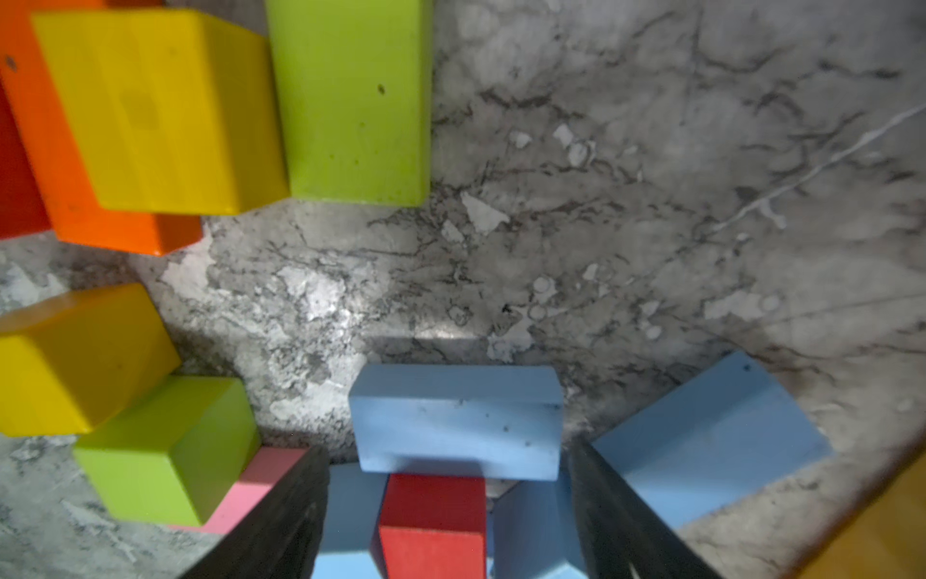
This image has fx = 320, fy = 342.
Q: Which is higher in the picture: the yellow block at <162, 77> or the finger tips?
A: the yellow block at <162, 77>
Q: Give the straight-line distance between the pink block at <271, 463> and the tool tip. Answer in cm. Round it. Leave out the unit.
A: 7
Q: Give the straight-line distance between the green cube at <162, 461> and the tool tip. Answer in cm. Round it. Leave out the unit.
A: 8
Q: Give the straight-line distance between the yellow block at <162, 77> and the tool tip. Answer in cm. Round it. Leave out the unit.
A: 10
